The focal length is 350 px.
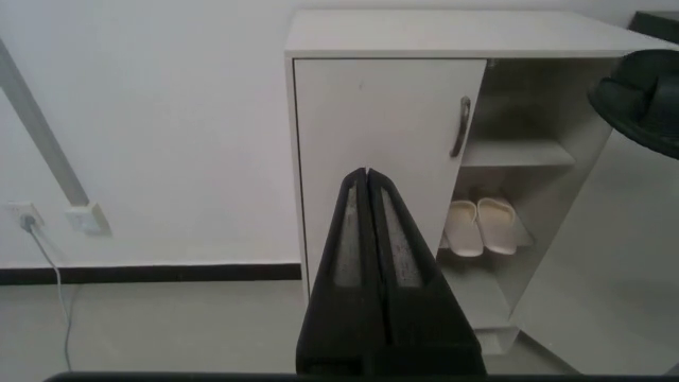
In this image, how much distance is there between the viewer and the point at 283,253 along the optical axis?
97.9 centimetres

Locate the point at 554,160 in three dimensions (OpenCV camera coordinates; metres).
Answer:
(0.375, -0.060, 0.603)

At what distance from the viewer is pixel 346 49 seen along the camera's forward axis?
1.280 feet

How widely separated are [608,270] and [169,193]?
2.973ft

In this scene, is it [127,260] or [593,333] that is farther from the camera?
[127,260]

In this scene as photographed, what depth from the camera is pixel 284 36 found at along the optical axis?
635mm

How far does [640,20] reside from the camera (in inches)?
24.61

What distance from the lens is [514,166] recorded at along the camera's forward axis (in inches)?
23.34

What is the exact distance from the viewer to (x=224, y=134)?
74.9cm

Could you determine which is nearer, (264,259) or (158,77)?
(158,77)

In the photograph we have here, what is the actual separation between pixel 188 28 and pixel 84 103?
278 millimetres

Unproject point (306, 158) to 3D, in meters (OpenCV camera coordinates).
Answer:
(-0.042, -0.050, 0.469)

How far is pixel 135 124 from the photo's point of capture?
0.728 m

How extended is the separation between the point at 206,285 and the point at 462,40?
911 millimetres

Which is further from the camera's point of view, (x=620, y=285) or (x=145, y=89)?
(x=145, y=89)

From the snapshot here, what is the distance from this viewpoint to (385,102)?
432 mm

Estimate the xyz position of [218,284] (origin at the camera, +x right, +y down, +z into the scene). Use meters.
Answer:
(-0.347, 0.259, 1.013)

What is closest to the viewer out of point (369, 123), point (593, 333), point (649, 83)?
point (649, 83)

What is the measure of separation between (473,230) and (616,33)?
15.68 inches

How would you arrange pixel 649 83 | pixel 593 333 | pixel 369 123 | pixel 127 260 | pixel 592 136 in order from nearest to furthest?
pixel 649 83 < pixel 369 123 < pixel 592 136 < pixel 593 333 < pixel 127 260

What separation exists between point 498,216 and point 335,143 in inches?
18.18

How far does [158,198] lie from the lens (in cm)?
84.7

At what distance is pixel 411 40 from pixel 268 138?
1.373 ft
